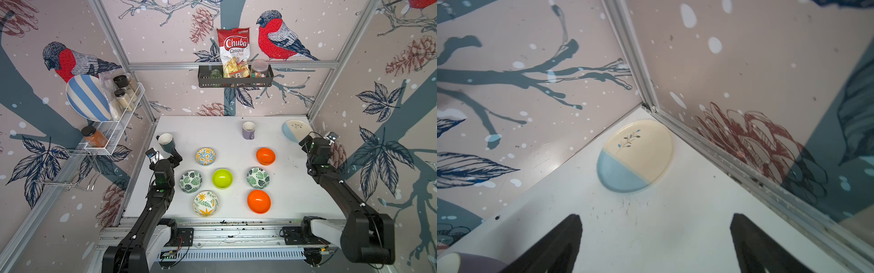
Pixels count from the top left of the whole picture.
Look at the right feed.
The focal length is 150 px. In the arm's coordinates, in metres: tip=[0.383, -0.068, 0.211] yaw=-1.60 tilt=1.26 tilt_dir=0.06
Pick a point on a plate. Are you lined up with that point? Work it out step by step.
Plate: at (635, 153)
Spot straight below the gripper: (689, 268)
Error right in the image ≈ -0.104 m
Error up in the image ≈ 0.212 m
Image right, in the arm's axes = (cos(yaw), sin(yaw)) = (cos(-1.60), sin(-1.60)) = (-0.029, -1.000)
Image up, in the arm's axes = (-sin(yaw), cos(yaw)) = (1.000, -0.029)
Move = error right × image right + error up × image up = -0.104 × (-0.029, -1.000) + 0.212 × (1.000, -0.029) = (0.215, 0.098) m
New position = tip + move = (0.383, -0.068) + (0.215, 0.098) = (0.598, 0.030) m
Length of the move = √(0.215² + 0.098²) = 0.236 m
Lined up (within 0.02 m)? 0.236 ≥ 0.02, so no
